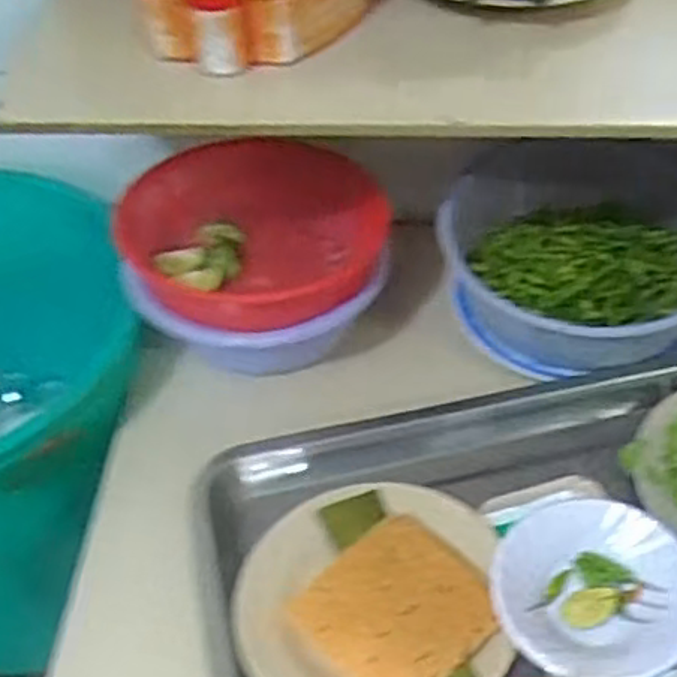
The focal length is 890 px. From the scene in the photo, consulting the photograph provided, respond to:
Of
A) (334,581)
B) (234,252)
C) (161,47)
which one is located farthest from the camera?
(234,252)

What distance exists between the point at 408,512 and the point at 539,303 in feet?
0.694

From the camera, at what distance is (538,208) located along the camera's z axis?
773 millimetres

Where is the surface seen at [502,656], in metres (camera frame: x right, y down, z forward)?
(0.094, 0.183, 0.493)

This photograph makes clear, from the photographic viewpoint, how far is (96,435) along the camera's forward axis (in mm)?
658

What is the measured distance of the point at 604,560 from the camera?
1.761 feet

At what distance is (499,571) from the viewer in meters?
0.519

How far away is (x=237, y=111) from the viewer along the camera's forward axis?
0.569 m

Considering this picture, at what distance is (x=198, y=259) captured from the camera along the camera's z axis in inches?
27.49

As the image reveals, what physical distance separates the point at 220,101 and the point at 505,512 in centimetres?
31.5

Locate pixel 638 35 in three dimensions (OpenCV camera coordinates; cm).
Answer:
(21.7, -21.7, 64.3)

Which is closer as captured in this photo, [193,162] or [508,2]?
[508,2]

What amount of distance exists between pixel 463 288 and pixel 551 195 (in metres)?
0.154

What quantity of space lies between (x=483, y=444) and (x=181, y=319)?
22.5 centimetres

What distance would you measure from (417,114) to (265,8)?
0.370 ft

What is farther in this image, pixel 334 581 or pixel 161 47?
pixel 161 47

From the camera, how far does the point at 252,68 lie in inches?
23.87

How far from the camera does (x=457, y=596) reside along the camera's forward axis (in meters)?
0.518

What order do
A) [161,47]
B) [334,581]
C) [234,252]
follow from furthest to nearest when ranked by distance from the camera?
[234,252], [161,47], [334,581]

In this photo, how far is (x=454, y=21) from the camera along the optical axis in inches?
25.06

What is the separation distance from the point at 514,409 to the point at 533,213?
22.4 cm

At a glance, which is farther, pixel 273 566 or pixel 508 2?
pixel 508 2

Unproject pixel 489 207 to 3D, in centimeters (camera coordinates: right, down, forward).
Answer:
(13.1, -11.2, 77.2)
